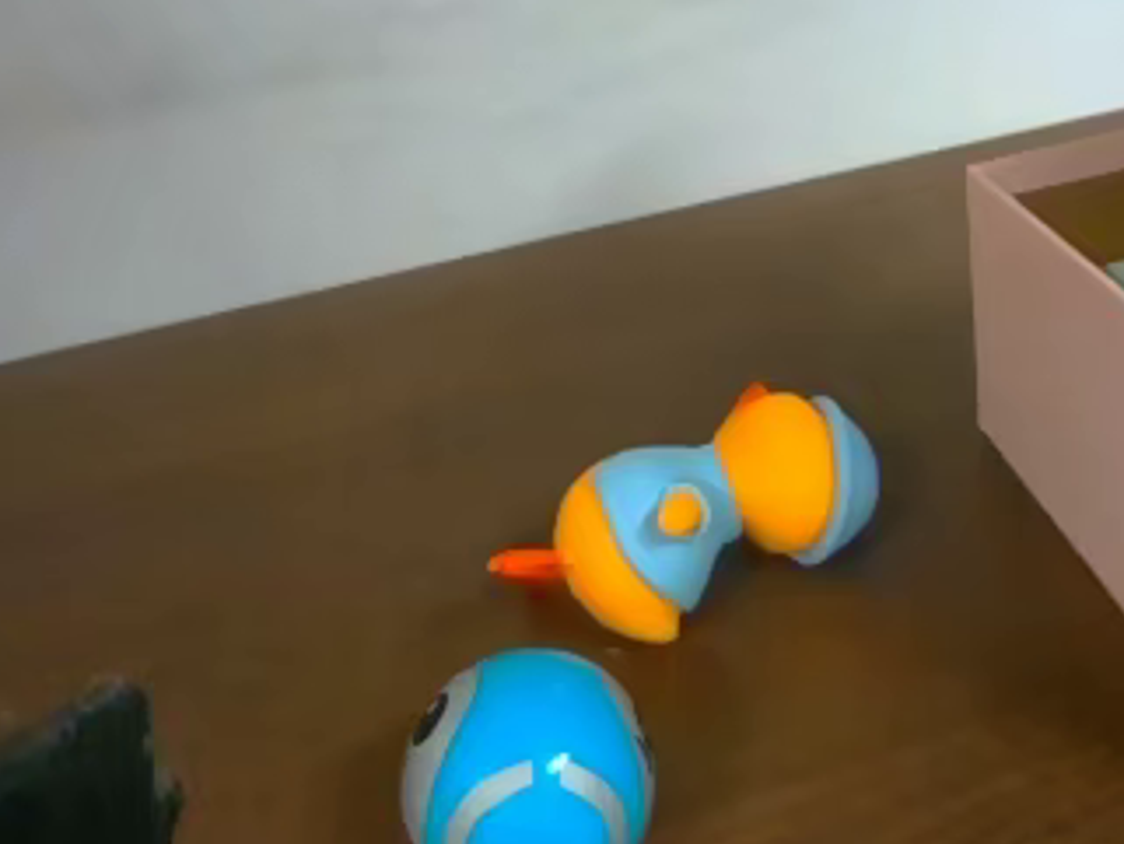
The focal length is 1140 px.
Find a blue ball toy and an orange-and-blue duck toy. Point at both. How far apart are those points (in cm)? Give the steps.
Blue ball toy: at (530, 758), depth ≈ 25.0 cm
Orange-and-blue duck toy: at (772, 488), depth ≈ 34.6 cm
Offset in the image plane ≈ 7.4 cm
Depth offset = 34.6 - 25.0 = 9.6 cm
Total distance = sqrt(offset in the image plane^2 + depth offset^2) = sqrt(7.4^2 + 9.6^2) = 12.1 cm
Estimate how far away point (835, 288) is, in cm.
52.8
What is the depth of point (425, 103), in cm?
58.3
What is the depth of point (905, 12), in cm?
60.9
